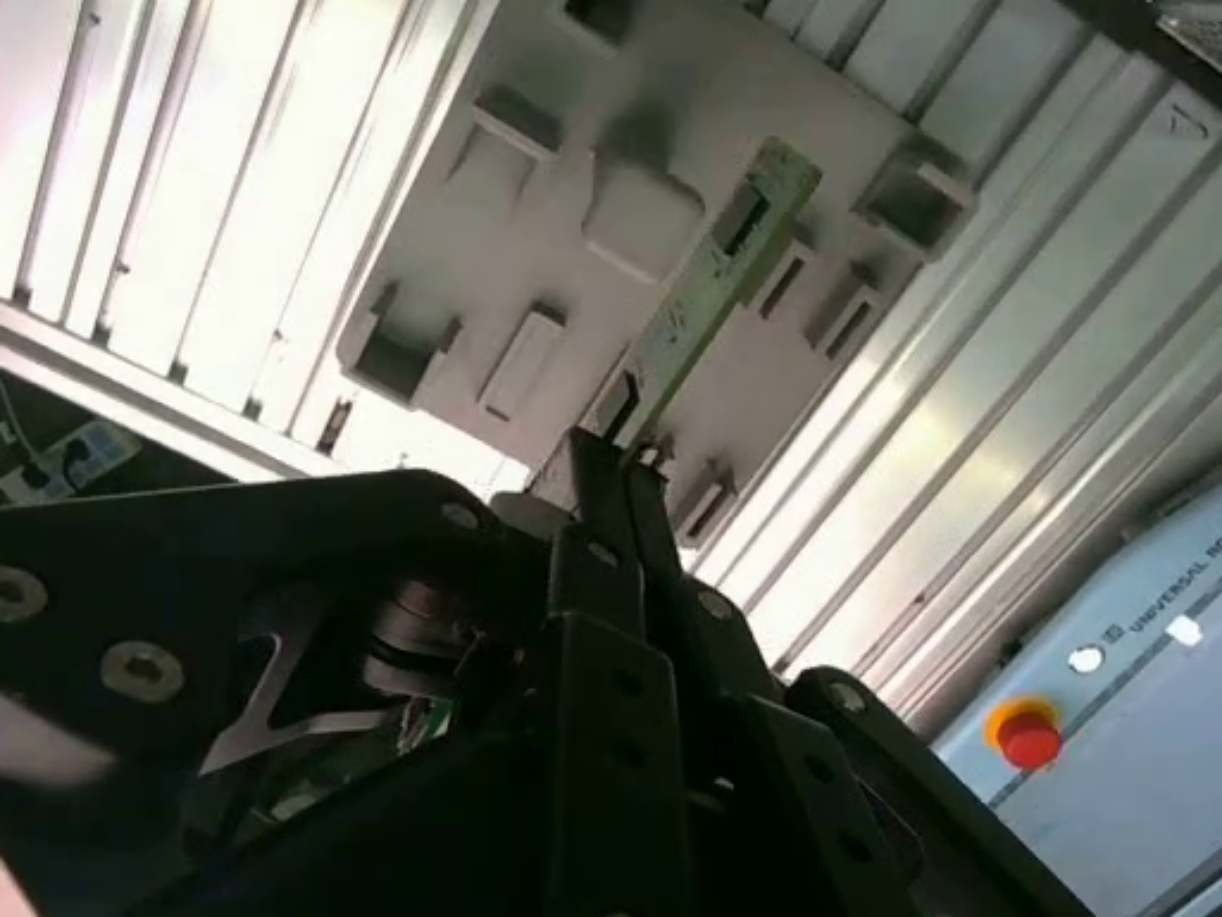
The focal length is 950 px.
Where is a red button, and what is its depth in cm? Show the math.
Position in the image: (1023, 737)
Edge pixels: (1002, 753), (1056, 727)
Apparent size = sqrt((1056 - 1002)^2 + (753 - 727)^2) = 60 px
Physical size: about 2.9 cm
Depth = focal length * physical size / apparent size = 950 * 2.9 / 60 = 45.9 cm
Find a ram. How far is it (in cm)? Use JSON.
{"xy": [727, 267], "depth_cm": 15.8}
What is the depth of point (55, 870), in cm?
6.6
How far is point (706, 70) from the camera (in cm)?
37.9
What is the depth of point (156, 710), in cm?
7.0
